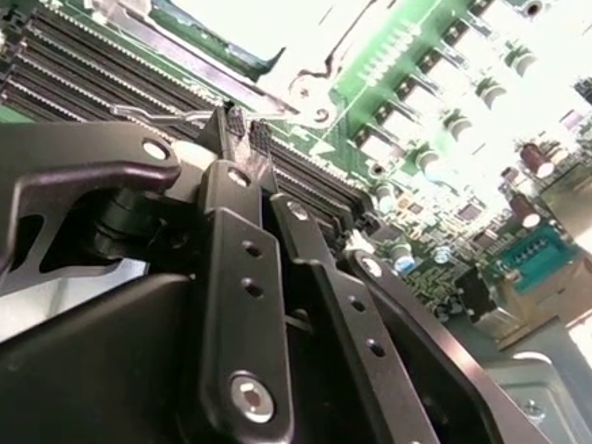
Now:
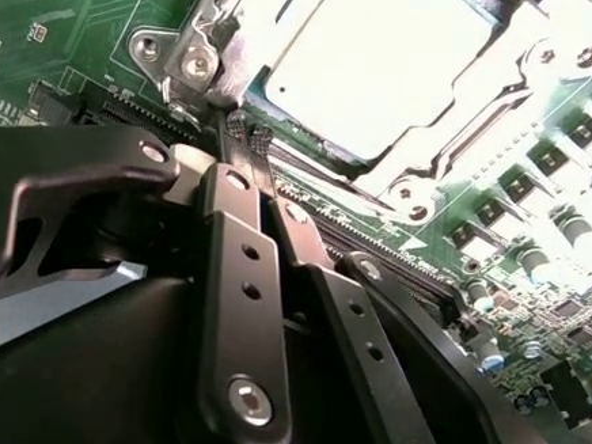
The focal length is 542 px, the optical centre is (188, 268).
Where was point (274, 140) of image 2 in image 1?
[187, 46]
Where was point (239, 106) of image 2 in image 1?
[149, 11]
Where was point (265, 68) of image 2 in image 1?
out of view
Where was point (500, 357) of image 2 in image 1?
[411, 260]
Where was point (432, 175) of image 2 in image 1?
[326, 76]
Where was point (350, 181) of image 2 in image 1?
[254, 83]
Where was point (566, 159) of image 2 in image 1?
[441, 58]
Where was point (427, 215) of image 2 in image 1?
[329, 117]
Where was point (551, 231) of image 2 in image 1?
[441, 132]
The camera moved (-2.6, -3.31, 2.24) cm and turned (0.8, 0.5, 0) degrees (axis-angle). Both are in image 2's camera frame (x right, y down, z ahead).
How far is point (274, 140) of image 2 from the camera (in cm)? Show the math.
In image 1: (187, 46)
Lens distortion: small
Without the rotation = (187, 46) rotated by (-0.8, -0.5, 0) degrees = (182, 55)
Disparity in x = 182 − 274 = -92 px
Pixels from centre = 182 − 188 = -6 px
Depth = (focal length × move right − pixels from centre × move ahead) ÷ disparity = (542 × (-2.6) − (-6) × 2.24) ÷ (-92) = (-1409.2 − (-13.44)) ÷ (-92) = -1395.76 ÷ (-92) = 15.2 cm
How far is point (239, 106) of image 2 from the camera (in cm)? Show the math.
In image 1: (149, 11)
Lens distortion: small
Without the rotation = (149, 11) rotated by (-0.8, -0.5, 0) degrees = (145, 20)
Disparity in x = 145 − 239 = -94 px
Pixels from centre = 145 − 188 = -43 px
Depth = (focal length × move right − pixels from centre × move ahead) ÷ disparity = (542 × (-2.6) − (-43) × 2.24) ÷ (-94) = (-1409.2 − (-96.32)) ÷ (-94) = -1312.88 ÷ (-94) = 14.0 cm
